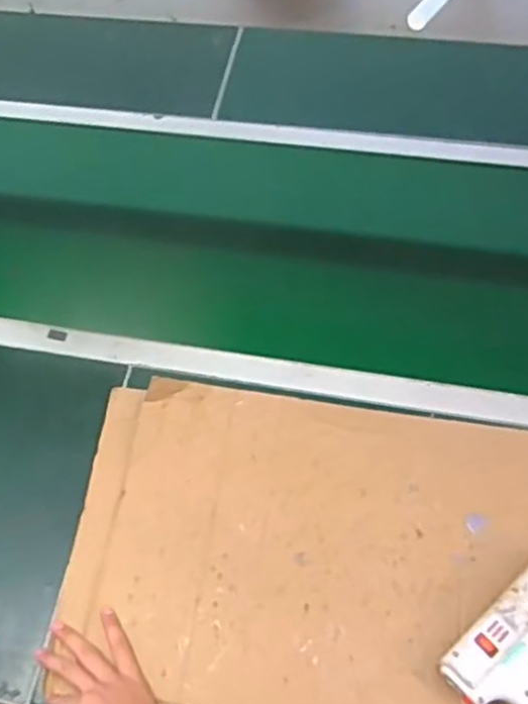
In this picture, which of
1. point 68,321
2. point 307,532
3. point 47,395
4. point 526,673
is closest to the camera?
point 526,673

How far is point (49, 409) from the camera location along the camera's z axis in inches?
32.51

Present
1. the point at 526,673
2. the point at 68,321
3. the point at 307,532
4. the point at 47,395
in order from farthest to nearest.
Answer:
the point at 68,321 → the point at 47,395 → the point at 307,532 → the point at 526,673

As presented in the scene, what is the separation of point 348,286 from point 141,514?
1.775 feet

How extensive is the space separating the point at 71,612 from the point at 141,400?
24.5 centimetres

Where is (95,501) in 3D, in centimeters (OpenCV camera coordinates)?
(-19.2, 16.9, 76.9)

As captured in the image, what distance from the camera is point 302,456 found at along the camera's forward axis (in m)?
0.794

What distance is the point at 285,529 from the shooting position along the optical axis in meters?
0.751

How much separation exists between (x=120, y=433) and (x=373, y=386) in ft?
1.011

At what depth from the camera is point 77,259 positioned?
116.0 cm

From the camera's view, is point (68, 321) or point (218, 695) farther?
point (68, 321)

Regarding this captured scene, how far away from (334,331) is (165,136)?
1.385 ft

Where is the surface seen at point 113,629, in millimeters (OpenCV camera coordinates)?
(-152, 278, 684)

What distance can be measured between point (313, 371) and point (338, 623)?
0.303 meters

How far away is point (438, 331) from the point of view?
109.4 cm

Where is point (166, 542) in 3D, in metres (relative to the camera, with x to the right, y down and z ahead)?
(-0.108, 0.206, 0.747)

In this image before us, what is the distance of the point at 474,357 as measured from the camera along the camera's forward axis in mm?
1073

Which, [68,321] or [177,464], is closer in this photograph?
[177,464]

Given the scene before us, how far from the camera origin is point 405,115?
1184mm

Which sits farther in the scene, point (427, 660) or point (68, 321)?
point (68, 321)

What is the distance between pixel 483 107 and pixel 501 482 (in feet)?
2.068

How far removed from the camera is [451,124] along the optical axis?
1165 mm

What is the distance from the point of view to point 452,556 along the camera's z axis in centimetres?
75.2
